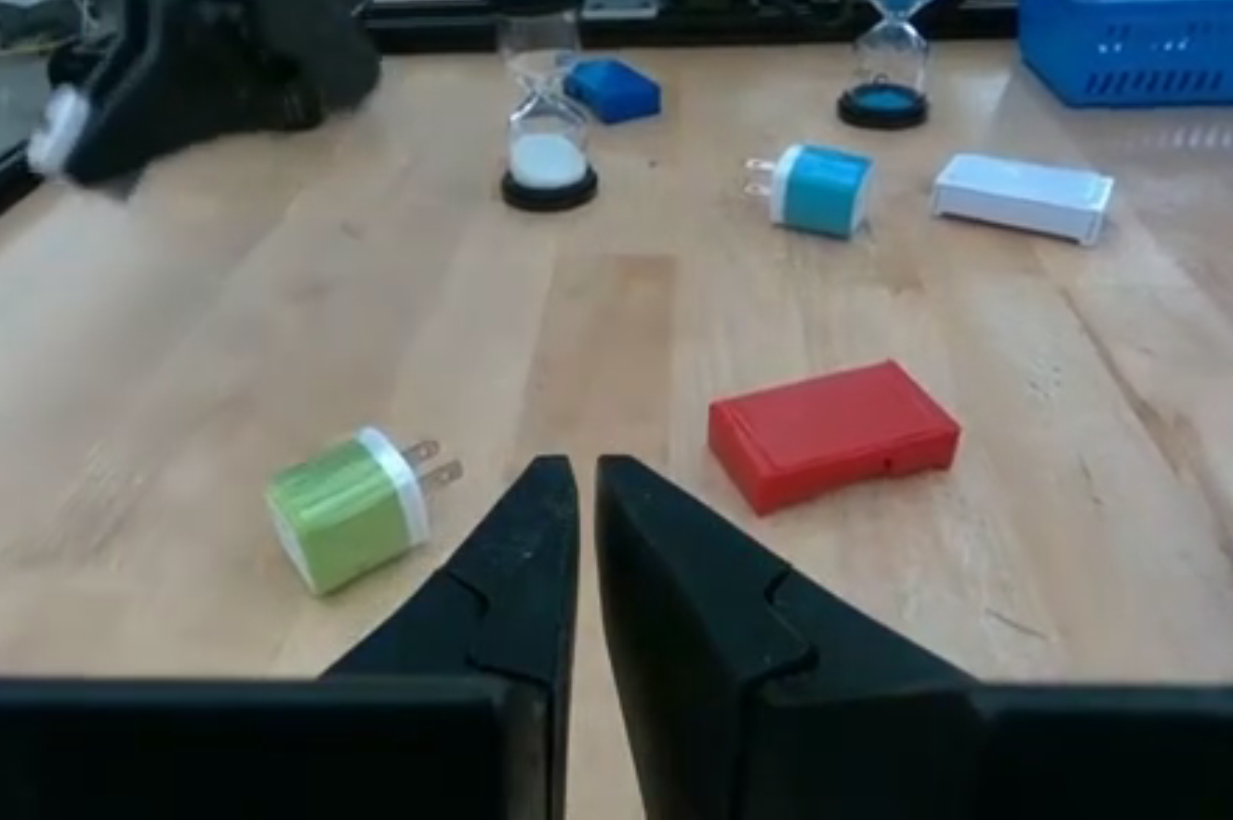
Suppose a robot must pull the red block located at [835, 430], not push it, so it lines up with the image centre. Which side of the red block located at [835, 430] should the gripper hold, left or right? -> left
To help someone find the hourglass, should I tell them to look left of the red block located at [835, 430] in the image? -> yes
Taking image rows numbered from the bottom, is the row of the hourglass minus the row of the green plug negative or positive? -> positive
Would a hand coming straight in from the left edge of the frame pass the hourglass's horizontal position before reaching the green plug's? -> no
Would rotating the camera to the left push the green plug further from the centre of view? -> no
